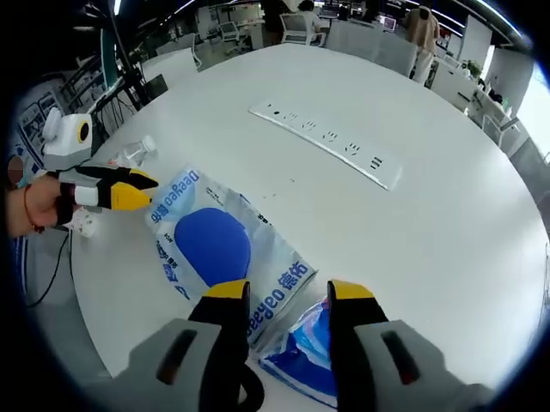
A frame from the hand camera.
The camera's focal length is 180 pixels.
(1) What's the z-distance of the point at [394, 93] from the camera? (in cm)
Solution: Approximately 37.6 cm.
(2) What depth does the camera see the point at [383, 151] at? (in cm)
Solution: Estimated at 25.7 cm.
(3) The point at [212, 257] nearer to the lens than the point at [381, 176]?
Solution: yes
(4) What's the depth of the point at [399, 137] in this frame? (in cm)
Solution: Its depth is about 27.5 cm.
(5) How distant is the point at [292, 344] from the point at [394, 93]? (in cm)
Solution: 58.2 cm
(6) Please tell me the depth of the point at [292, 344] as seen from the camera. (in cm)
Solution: The depth is 12.0 cm.
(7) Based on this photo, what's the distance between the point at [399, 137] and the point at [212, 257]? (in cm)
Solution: I get 35.4 cm.
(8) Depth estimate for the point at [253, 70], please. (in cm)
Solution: 45.9 cm.
